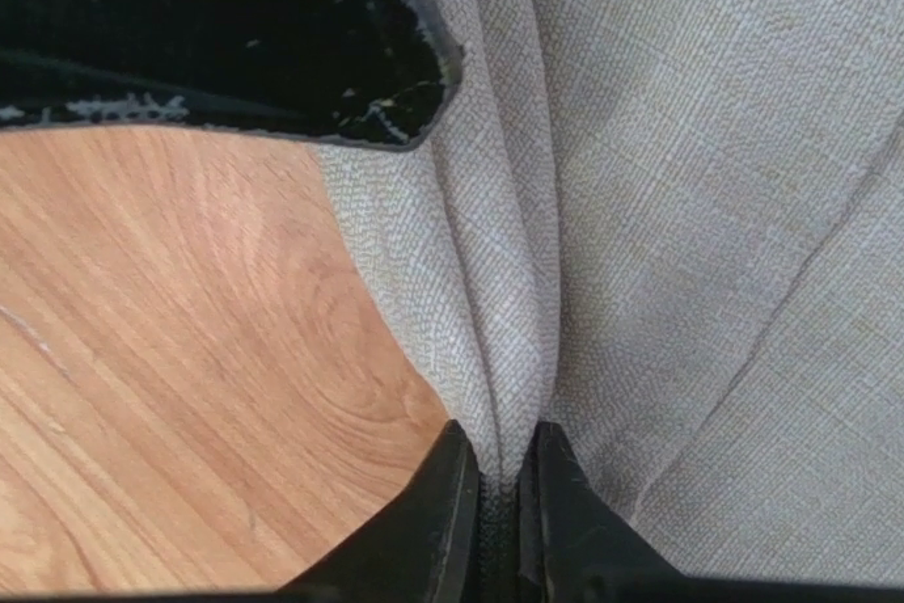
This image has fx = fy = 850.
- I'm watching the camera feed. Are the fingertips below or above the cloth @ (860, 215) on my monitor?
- below
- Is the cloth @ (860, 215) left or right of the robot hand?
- right
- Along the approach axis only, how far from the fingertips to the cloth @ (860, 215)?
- 0.024m
